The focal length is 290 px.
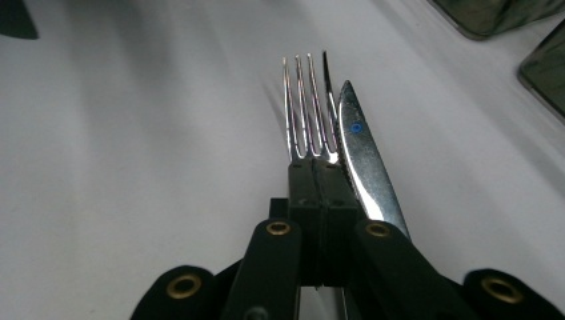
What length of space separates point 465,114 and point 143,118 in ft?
0.49

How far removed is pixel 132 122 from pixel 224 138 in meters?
0.04

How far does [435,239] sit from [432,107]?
63mm

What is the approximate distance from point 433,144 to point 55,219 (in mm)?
156

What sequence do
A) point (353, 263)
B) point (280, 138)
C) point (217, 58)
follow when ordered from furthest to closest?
point (217, 58) → point (280, 138) → point (353, 263)

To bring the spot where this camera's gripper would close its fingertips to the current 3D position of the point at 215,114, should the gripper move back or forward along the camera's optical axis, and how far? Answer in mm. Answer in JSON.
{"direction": "forward", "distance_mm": 20}

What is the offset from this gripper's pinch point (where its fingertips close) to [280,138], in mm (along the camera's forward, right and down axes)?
(15, -10, -16)

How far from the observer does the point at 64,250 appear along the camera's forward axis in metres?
0.10

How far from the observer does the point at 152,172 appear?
0.390 feet

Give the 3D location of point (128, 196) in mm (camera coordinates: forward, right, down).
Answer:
(114, -61, 14)

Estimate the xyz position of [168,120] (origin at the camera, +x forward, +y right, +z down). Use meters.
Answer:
(0.131, -0.051, -0.018)

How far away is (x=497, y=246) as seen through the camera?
10.6 centimetres

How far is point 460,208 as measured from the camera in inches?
4.43

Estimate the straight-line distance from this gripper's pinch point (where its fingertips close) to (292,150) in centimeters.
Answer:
1.6

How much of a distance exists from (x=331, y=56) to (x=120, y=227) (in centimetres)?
12.4

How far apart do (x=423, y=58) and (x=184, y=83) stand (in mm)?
122

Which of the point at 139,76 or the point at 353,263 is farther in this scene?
the point at 139,76

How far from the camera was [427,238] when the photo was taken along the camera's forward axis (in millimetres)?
107

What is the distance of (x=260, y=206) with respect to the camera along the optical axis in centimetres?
11.2

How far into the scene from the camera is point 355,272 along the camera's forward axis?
0.215 ft

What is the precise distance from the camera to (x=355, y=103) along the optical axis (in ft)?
0.39

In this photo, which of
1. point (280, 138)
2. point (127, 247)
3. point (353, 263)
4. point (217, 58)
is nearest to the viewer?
point (353, 263)

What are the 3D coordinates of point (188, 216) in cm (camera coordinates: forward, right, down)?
(11.0, -3.6, 2.2)

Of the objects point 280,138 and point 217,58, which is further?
point 217,58

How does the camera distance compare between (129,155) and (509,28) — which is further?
(509,28)

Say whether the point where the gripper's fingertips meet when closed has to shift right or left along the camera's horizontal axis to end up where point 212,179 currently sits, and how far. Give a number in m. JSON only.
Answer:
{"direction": "left", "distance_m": 0.037}

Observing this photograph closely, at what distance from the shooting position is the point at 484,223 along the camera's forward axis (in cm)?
11.0
